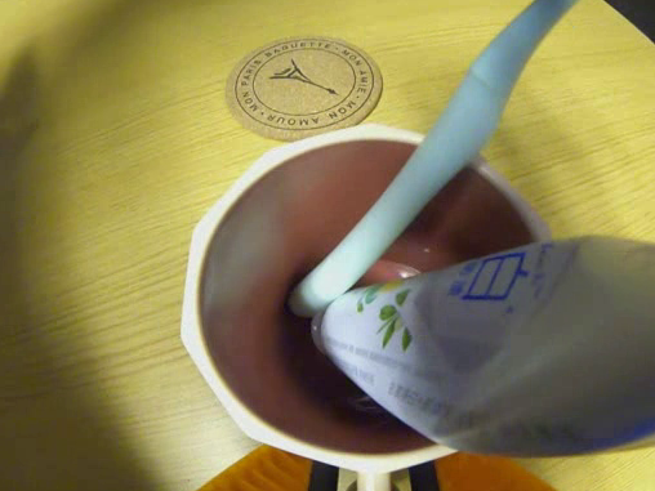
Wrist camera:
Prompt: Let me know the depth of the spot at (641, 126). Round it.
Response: about 20 centimetres

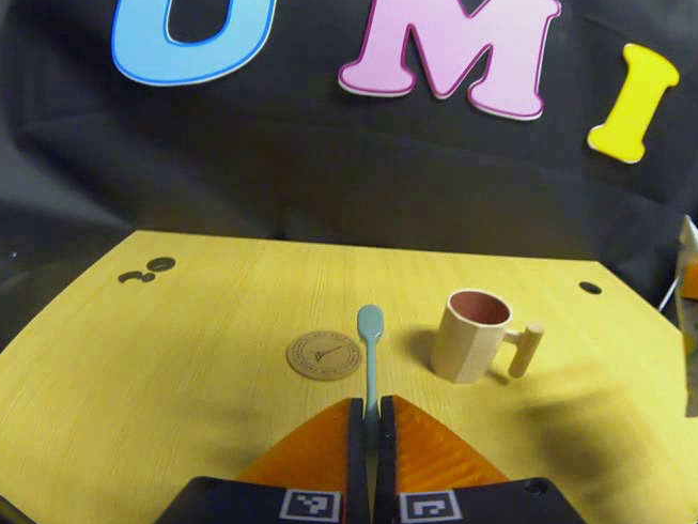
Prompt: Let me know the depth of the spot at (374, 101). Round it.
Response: about 48 centimetres

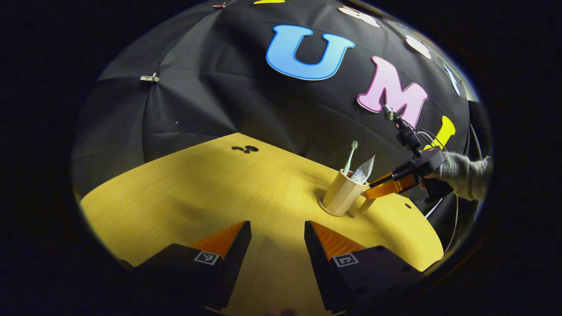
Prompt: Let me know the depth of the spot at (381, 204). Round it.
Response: about 44 centimetres

